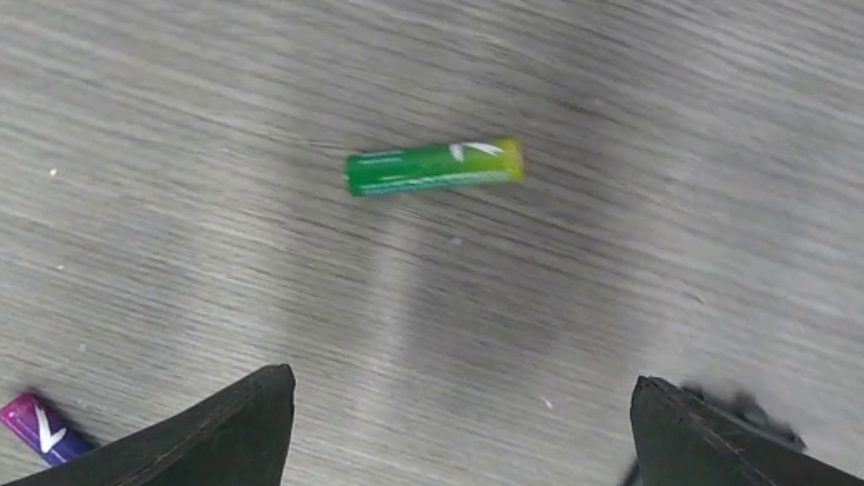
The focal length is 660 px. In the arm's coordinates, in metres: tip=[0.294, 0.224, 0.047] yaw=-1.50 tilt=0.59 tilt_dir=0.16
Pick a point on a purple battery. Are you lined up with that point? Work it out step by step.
Purple battery: at (25, 415)
Going straight down, the gripper lands at: (468, 339)
Error right in the image ≈ -0.124 m
Error up in the image ≈ -0.023 m
Image right, in the arm's axes = (cos(yaw), sin(yaw)) = (cos(-1.50), sin(-1.50)) = (0.071, -0.997)
Image up, in the arm's axes = (-sin(yaw), cos(yaw)) = (0.997, 0.071)
Move = error right × image right + error up × image up = -0.124 × (0.071, -0.997) + (-0.023) × (0.997, 0.071) = (-0.032, 0.122) m
Target = tip + move = (0.294, 0.224) + (-0.032, 0.122) = (0.262, 0.346) m
Length of the move = √((-0.032)² + 0.122²) = 0.126 m
Lined up (within 0.02 m)? 0.126 ≥ 0.02, so no
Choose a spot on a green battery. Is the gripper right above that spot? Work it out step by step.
Green battery: at (467, 162)
Going straight down, the gripper lands at: (468, 339)
Error right in the image ≈ 0.000 m
Error up in the image ≈ 0.048 m
Image right, in the arm's axes = (cos(yaw), sin(yaw)) = (cos(-1.50), sin(-1.50)) = (0.071, -0.997)
Image up, in the arm's axes = (-sin(yaw), cos(yaw)) = (0.997, 0.071)
Move = error right × image right + error up × image up = 0.000 × (0.071, -0.997) + 0.048 × (0.997, 0.071) = (0.048, 0.003) m
Target = tip + move = (0.294, 0.224) + (0.048, 0.003) = (0.342, 0.227) m
Length of the move = √(0.048² + 0.003²) = 0.048 m
Lined up (within 0.02 m)? 0.048 ≥ 0.02, so no
